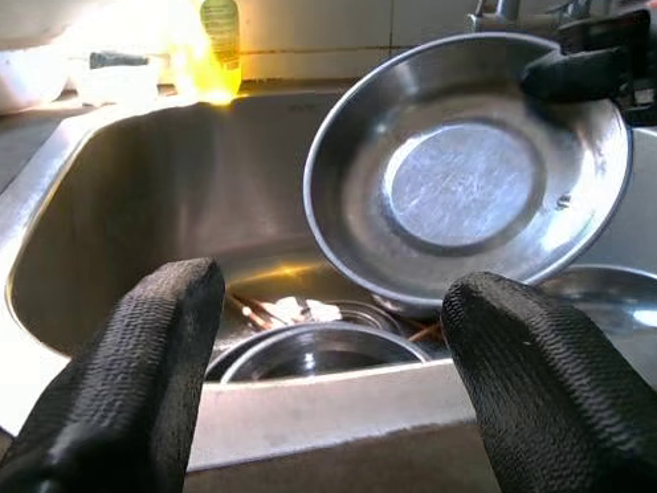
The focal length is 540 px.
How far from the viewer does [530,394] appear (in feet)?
0.24

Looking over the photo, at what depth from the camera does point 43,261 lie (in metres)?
0.26

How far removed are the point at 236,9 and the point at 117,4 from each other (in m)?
0.14

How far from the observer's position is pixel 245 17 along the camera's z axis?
0.59 metres

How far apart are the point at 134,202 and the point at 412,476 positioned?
1.350ft

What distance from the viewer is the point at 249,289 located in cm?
58.8

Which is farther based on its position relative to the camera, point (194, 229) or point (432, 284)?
point (194, 229)

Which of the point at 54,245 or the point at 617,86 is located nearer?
the point at 617,86

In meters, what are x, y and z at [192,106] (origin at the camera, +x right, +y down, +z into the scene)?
(-0.138, -0.143, 0.537)

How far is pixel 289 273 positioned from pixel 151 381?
55.6cm

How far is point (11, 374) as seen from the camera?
0.502 feet

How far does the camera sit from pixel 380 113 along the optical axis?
1.160 feet

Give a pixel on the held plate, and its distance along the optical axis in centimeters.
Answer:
(466,170), 32.4 centimeters

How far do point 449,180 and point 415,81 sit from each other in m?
0.07

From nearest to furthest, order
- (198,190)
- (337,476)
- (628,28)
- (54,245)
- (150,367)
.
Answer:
(150,367), (337,476), (628,28), (54,245), (198,190)

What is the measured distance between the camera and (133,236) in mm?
472

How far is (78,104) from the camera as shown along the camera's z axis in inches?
19.99

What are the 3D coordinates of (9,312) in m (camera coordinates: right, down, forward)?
(-0.113, 0.023, 0.185)
